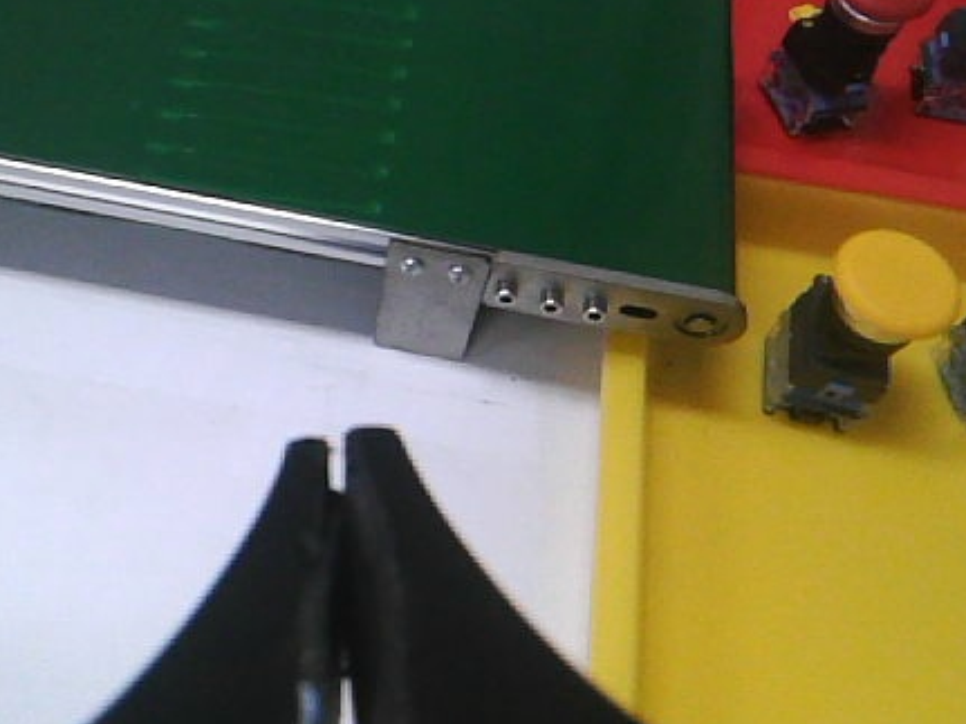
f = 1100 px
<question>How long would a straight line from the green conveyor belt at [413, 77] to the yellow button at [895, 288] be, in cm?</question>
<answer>16.6 centimeters</answer>
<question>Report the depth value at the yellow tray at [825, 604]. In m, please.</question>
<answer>0.356 meters</answer>
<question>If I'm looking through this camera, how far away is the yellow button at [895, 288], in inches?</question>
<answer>13.2 inches</answer>
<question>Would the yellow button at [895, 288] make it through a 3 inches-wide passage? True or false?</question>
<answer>true</answer>
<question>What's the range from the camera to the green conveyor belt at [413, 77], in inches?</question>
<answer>15.2 inches</answer>
